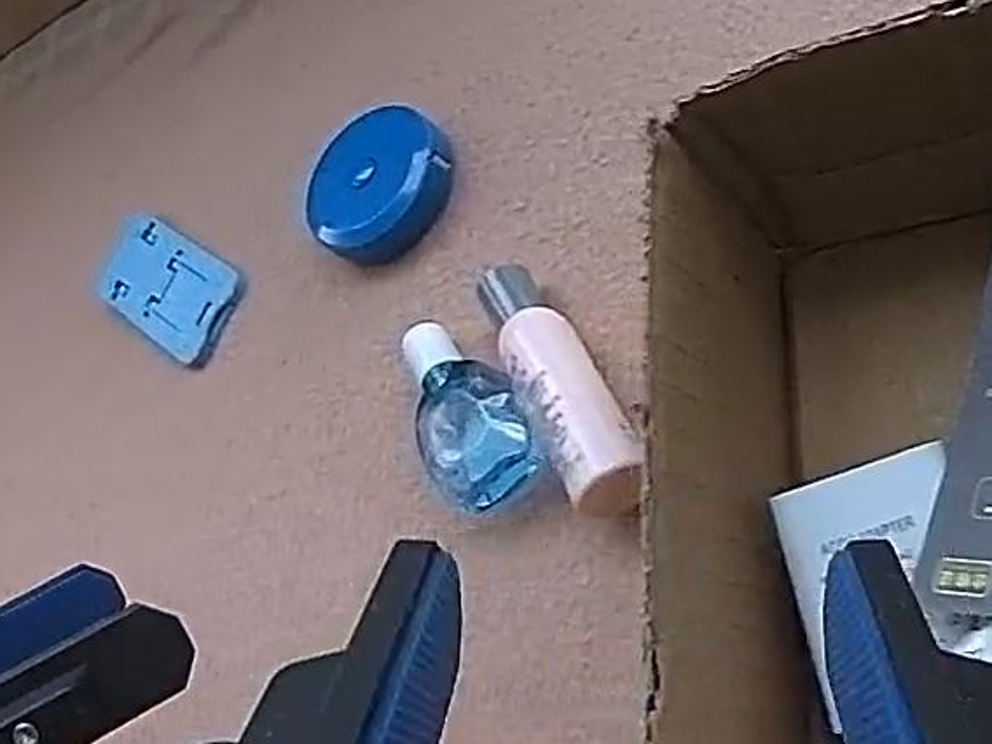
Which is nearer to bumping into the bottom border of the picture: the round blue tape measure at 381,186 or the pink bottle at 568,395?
the pink bottle
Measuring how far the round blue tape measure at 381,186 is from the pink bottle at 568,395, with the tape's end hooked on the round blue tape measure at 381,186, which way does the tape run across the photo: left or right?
right
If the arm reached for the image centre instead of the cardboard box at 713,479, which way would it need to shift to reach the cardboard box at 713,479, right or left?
right
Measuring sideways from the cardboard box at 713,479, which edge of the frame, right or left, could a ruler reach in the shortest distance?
right
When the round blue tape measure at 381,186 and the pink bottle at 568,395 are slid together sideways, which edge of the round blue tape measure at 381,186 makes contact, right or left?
right
